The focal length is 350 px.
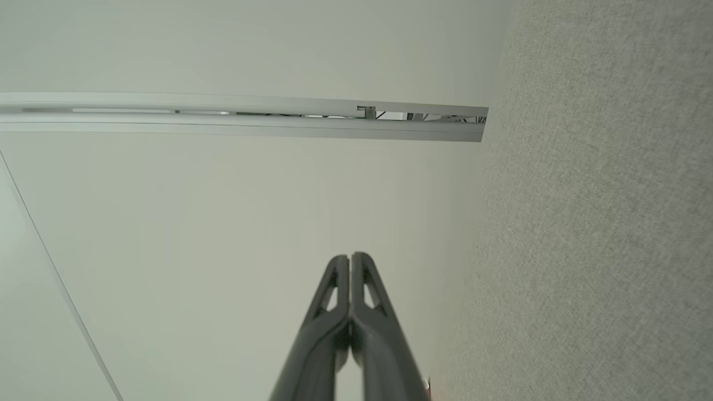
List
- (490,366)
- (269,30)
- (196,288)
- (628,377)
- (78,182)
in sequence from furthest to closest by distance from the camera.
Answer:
(196,288)
(78,182)
(269,30)
(490,366)
(628,377)

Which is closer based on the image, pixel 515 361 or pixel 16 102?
pixel 515 361

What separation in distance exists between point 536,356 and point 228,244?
1.956 feet

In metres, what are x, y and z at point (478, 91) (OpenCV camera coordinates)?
(0.197, -0.176, 0.571)

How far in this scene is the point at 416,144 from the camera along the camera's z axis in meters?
0.596

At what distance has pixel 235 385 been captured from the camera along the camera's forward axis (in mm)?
927

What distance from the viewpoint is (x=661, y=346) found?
14.2 centimetres

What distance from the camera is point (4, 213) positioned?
25.45 inches

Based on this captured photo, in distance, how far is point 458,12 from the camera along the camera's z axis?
50.2cm

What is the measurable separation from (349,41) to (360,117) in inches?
4.72

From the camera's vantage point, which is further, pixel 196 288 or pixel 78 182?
pixel 196 288

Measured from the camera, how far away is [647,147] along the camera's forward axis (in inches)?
6.25

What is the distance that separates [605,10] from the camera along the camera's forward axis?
19.6 cm

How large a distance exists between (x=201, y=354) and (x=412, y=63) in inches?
32.80

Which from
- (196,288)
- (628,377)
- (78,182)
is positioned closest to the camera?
(628,377)

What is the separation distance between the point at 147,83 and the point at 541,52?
21.42 inches

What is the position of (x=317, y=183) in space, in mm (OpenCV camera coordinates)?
(-71, -31, 629)

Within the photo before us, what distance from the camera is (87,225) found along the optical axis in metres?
0.663

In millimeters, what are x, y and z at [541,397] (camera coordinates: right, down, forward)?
(122, 130, 230)

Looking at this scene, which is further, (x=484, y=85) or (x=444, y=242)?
(x=444, y=242)

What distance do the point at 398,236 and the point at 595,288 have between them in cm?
50.6

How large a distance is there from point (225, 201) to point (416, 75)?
406 mm

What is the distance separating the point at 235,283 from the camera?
2.444 feet
